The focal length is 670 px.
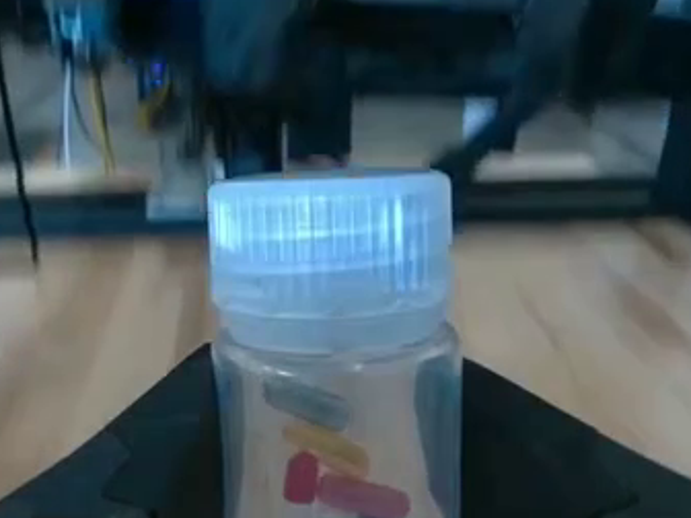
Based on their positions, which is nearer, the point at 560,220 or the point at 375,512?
the point at 375,512

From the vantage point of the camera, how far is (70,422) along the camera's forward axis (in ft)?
1.054

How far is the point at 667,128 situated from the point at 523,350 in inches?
10.71

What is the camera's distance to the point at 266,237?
0.077 metres

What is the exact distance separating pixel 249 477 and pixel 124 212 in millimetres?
472

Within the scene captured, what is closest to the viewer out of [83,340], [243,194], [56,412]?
[243,194]

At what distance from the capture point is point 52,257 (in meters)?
0.483

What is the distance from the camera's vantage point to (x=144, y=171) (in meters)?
0.596

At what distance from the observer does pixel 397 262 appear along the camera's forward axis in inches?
3.06

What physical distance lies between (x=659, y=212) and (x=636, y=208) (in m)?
0.022

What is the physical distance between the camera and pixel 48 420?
0.322 metres

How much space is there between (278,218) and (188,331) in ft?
1.116

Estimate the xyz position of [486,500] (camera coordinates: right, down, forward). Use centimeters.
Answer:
(1.7, 2.9, 8.2)

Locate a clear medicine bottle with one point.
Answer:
[332,422]

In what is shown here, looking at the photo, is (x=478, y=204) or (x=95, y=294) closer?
(x=95, y=294)

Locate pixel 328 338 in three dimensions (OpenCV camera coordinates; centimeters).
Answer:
(-0.2, 0.9, 7.8)

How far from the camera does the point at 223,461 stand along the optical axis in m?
0.084

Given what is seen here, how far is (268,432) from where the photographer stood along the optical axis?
0.080m
